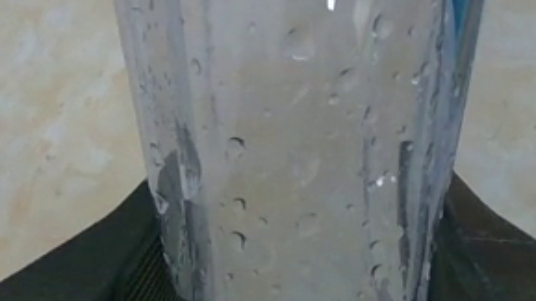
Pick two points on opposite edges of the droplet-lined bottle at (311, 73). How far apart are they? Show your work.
Physical size ≈ 4.2 cm
Edge pixels: (122, 38), (461, 101)
Apparent size = √((461 - 122)² + (101 - 38)²) = 345 px
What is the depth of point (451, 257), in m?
0.096
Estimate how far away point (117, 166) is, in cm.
33.8
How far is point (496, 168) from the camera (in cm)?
31.1
